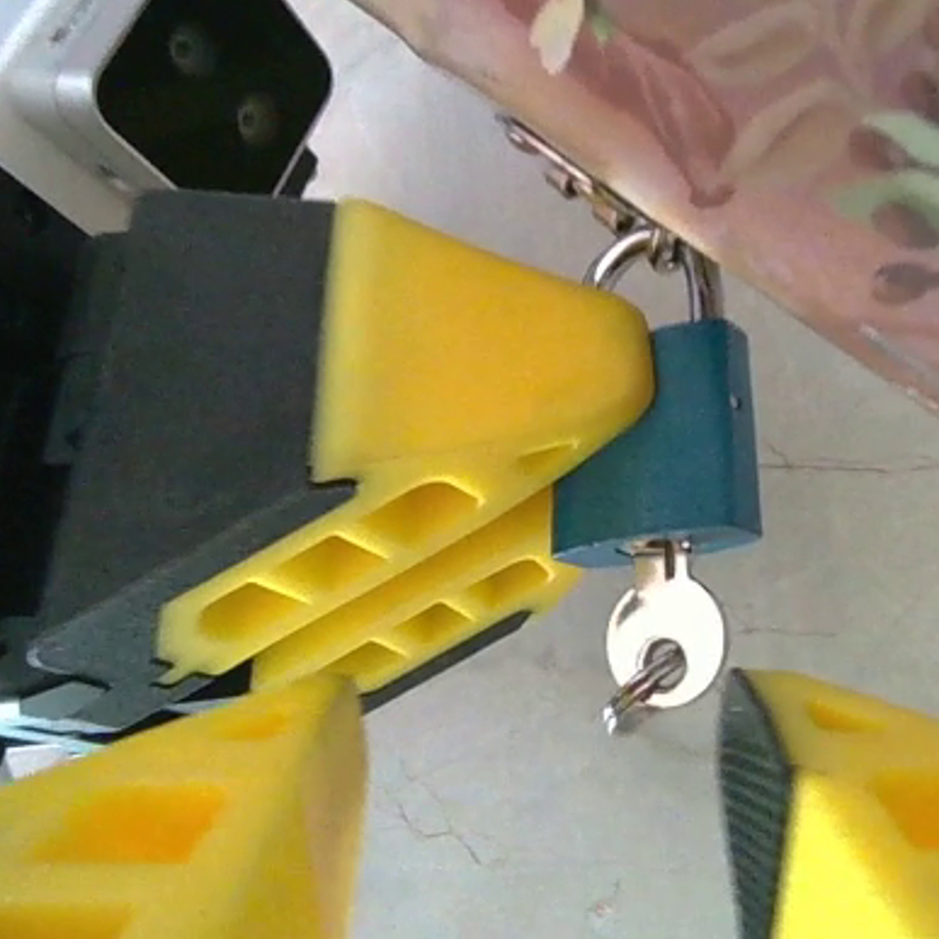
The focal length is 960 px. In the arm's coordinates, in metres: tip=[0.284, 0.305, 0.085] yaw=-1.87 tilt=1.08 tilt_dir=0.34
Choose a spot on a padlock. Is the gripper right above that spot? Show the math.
Padlock: at (680, 428)
Where the gripper would land: (681, 716)
Gap right in the image ≈ 0.006 m
Gap up in the image ≈ 0.031 m
Image right, in the arm's axes = (cos(yaw), sin(yaw)) = (cos(-1.87), sin(-1.87)) = (-0.295, -0.956)
Image up, in the arm's axes = (-sin(yaw), cos(yaw)) = (0.956, -0.295)
Move = gap right × image right + gap up × image up = 0.006 × (-0.295, -0.956) + 0.031 × (0.956, -0.295) = (0.028, -0.015) m
Goal = tip + move = (0.284, 0.305) + (0.028, -0.015) = (0.312, 0.290) m
Length of the move = √(0.028² + (-0.015)²) = 0.032 m
Lined up (within 0.02 m)? 0.032 ≥ 0.02, so no
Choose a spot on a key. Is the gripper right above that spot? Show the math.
Key: at (666, 632)
Where the gripper would land: (681, 716)
Gap right in the image ≈ -0.001 m
Gap up in the image ≈ 0.009 m
Image right, in the arm's axes = (cos(yaw), sin(yaw)) = (cos(-1.87), sin(-1.87)) = (-0.295, -0.956)
Image up, in the arm's axes = (-sin(yaw), cos(yaw)) = (0.956, -0.295)
Move = gap right × image right + gap up × image up = -0.001 × (-0.295, -0.956) + 0.009 × (0.956, -0.295) = (0.009, -0.002) m
Goal = tip + move = (0.284, 0.305) + (0.009, -0.002) = (0.293, 0.303) m
Length of the move = √(0.009² + (-0.002)²) = 0.009 m
Lined up (within 0.02 m)? 0.009 < 0.02, so yes
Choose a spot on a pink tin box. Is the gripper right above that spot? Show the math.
Pink tin box: at (930, 69)
Where the gripper would land: (681, 716)
Gap right in the image ≈ 0.051 m
Gap up in the image ≈ 0.041 m
Image right, in the arm's axes = (cos(yaw), sin(yaw)) = (cos(-1.87), sin(-1.87)) = (-0.295, -0.956)
Image up, in the arm's axes = (-sin(yaw), cos(yaw)) = (0.956, -0.295)
Move = gap right × image right + gap up × image up = 0.051 × (-0.295, -0.956) + 0.041 × (0.956, -0.295) = (0.024, -0.061) m
Goal = tip + move = (0.284, 0.305) + (0.024, -0.061) = (0.308, 0.244) m
Length of the move = √(0.024² + (-0.061)²) = 0.066 m
Lined up (within 0.02 m)? 0.066 ≥ 0.02, so no
